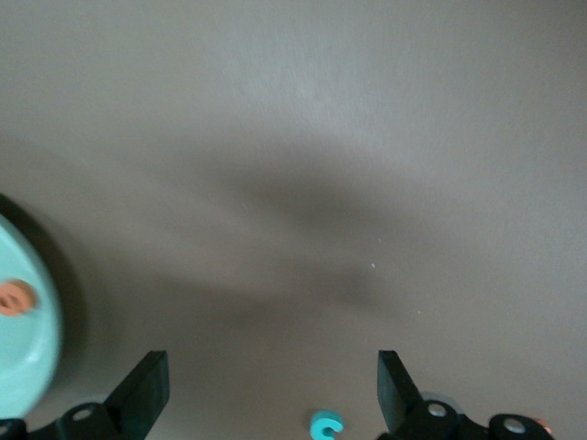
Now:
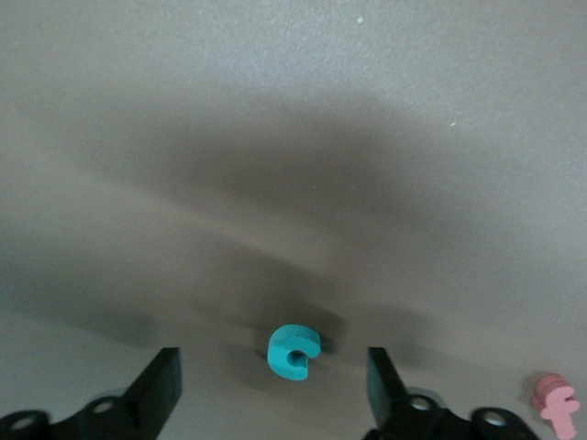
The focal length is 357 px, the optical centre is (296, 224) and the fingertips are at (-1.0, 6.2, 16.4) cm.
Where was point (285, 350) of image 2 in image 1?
[321, 426]
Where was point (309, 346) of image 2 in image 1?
[336, 425]
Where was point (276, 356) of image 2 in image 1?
[315, 429]
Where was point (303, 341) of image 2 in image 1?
[332, 422]
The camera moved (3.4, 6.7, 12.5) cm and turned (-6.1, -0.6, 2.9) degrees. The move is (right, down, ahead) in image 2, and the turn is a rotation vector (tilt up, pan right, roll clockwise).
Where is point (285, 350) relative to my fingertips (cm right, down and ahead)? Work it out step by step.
In image 1: (321, 426)
Lens distortion: small
Without the rotation = (321, 426) rotated by (6.1, 0.6, -2.9) degrees = (332, 377)
Parallax in x = 332 - 285 = 47 px
Pixels from centre = 332 - 296 = 36 px
Depth = (focal length * move right - pixels from centre * move ahead) / parallax = (357 * 3.4 - 36 * 12.5) / 47 = (1213.8 - 450) / 47 = 763.8 / 47 = 16.3 cm
Right of the camera = (x - centre x) * depth / focal length = (285 - 296) * 16.3 / 357 = -0.5 cm
Down from the camera = (y - centre y) * depth / focal length = (350 - 224) * 16.3 / 357 = 5.8 cm
Offset = (right, down, depth) - fingertips = (-0.5, 5.8, 16.3) - (-1.0, 6.2, 16.4) = (0.5, -0.4, -0.1) cm
Would closing now pinch that exact spot? yes
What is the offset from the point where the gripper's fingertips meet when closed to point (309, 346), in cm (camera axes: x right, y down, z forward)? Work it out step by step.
In image 1: (336, 425)
Lens distortion: small
Without the rotation = (336, 425) rotated by (6.1, 0.6, -2.9) degrees = (346, 376)
Parallax in x = 346 - 309 = 37 px
Pixels from centre = 346 - 296 = 50 px
Depth = (focal length * move right - pixels from centre * move ahead) / parallax = (357 * 3.4 - 50 * 12.5) / 37 = (1213.8 - 625) / 37 = 588.8 / 37 = 15.9 cm
Right of the camera = (x - centre x) * depth / focal length = (309 - 296) * 15.9 / 357 = 0.6 cm
Down from the camera = (y - centre y) * depth / focal length = (346 - 224) * 15.9 / 357 = 5.4 cm
Offset = (right, down, depth) - fingertips = (0.6, 5.4, 15.9) - (-1.0, 6.2, 16.4) = (1.6, -0.8, -0.5) cm
Would closing now pinch that exact spot? yes
